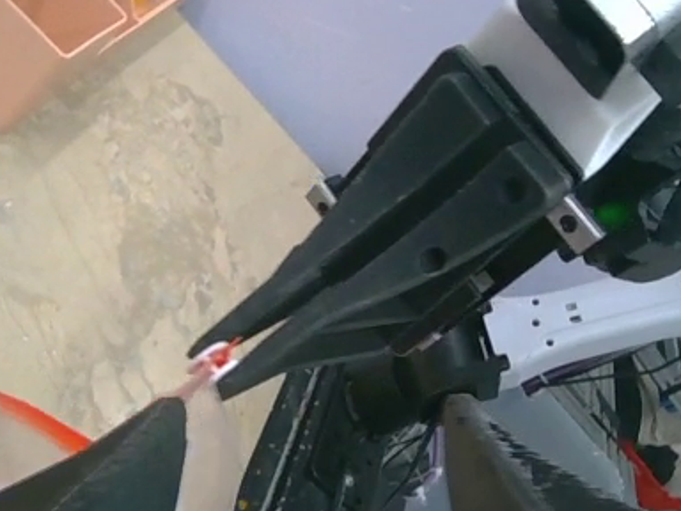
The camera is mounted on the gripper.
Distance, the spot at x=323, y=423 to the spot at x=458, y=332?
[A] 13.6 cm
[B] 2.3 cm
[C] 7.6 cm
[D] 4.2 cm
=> A
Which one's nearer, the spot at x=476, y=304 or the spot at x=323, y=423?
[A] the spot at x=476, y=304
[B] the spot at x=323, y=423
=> A
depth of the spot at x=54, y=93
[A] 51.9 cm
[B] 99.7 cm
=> A
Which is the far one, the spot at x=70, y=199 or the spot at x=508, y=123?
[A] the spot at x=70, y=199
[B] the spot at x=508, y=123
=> A
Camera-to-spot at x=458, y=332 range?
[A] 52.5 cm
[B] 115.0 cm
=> A
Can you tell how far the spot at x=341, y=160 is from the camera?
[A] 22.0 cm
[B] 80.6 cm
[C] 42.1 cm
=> B
